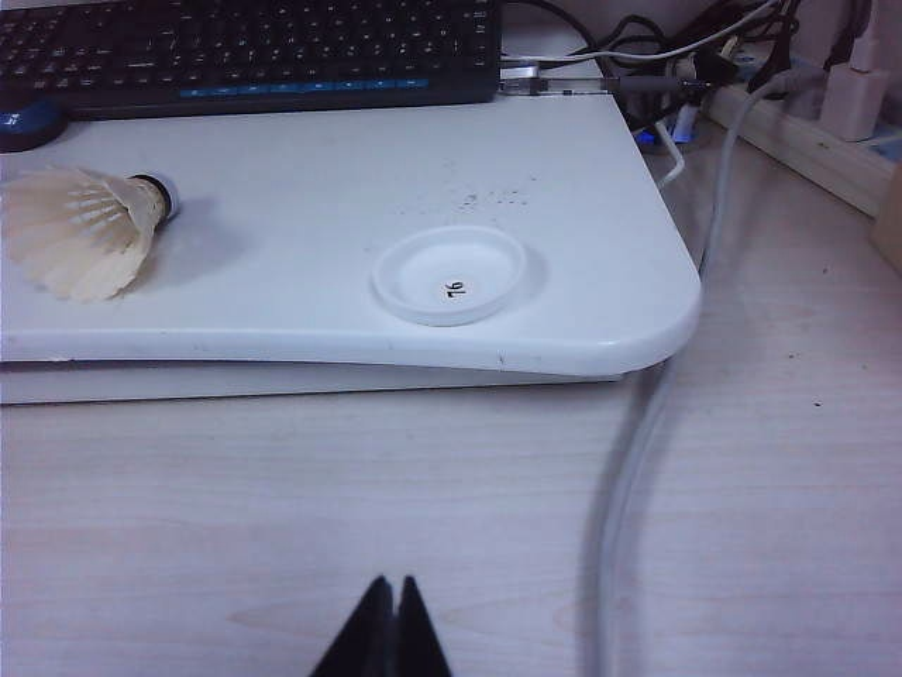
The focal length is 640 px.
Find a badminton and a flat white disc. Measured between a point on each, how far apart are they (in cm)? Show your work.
Badminton: pixel (78, 227), depth ≈ 29.5 cm
Flat white disc: pixel (451, 275), depth ≈ 28.7 cm
Offset in the image plane ≈ 17.2 cm
Depth offset = 29.5 − 28.7 = 0.8 cm
Straight-line distance = √(offset in the image plane² + depth offset²) = √(17.2² + 0.8²) = 17.2 cm
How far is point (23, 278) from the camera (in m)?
0.32
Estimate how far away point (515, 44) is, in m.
0.55
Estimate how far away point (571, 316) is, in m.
0.26
